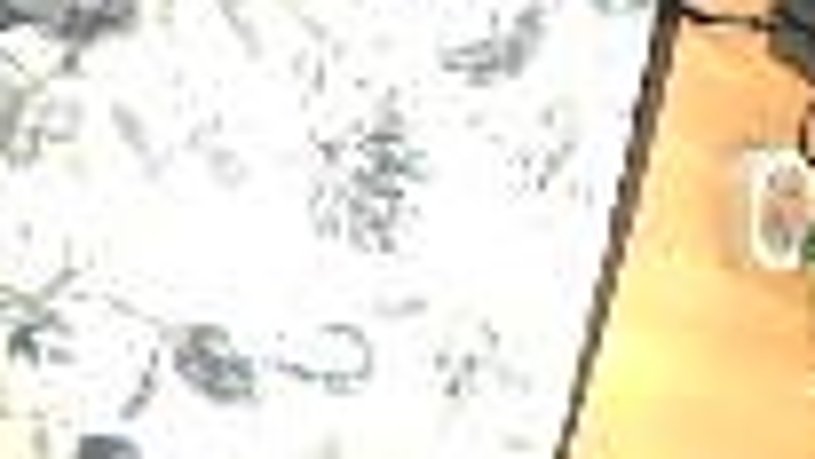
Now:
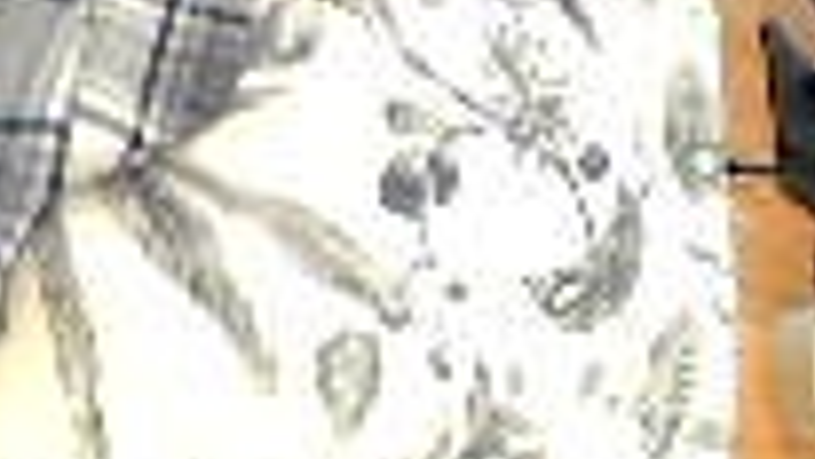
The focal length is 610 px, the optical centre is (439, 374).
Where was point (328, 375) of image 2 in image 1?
[295, 72]
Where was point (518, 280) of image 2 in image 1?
[430, 45]
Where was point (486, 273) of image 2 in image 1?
[407, 37]
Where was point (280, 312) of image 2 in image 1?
[273, 37]
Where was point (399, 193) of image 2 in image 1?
out of view
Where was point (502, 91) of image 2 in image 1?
out of view
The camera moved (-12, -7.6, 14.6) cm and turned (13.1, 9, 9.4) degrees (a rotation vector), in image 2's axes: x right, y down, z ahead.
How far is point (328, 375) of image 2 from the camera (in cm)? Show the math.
Match in image 1: (295, 72)
Lens distortion: too large to triangulate
Estimated depth ≈ 18.2 cm
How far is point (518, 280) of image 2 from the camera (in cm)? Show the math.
Match in image 1: (430, 45)
Lens distortion: too large to triangulate
Estimated depth ≈ 22.9 cm
